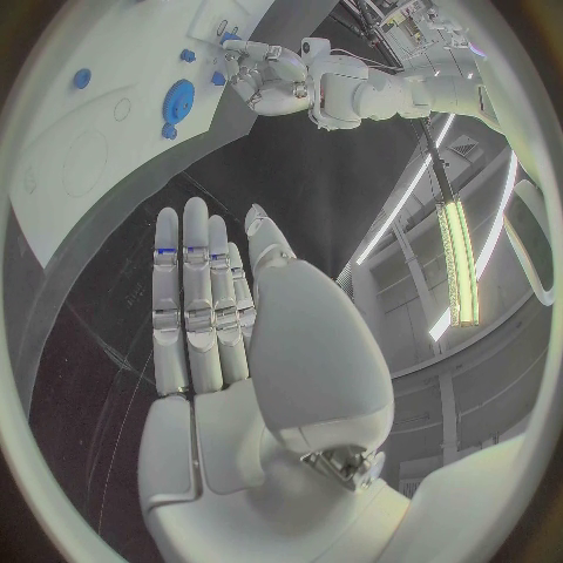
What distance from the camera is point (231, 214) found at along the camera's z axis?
1.02 m

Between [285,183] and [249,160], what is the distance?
0.27 m

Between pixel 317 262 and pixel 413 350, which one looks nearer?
pixel 317 262

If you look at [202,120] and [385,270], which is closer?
[202,120]

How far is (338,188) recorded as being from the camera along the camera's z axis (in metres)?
1.04

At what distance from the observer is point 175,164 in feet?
0.89

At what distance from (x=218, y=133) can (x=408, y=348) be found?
294.2 cm

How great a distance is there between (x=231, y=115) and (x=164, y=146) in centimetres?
27.3

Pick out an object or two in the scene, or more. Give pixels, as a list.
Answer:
- board (70, 176)

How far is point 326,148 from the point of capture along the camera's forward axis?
88.0 centimetres

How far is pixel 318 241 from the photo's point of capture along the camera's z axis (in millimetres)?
1268

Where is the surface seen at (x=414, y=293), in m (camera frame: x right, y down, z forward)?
(2.400, 0.173, 2.120)

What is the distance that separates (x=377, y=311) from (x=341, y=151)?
2.22 meters

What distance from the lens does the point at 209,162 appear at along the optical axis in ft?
2.77

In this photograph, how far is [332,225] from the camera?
3.946ft

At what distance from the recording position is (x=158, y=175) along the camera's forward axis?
0.23 metres

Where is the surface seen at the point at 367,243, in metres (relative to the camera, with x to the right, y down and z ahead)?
(1.491, -0.495, 2.299)

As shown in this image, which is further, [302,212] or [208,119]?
[302,212]
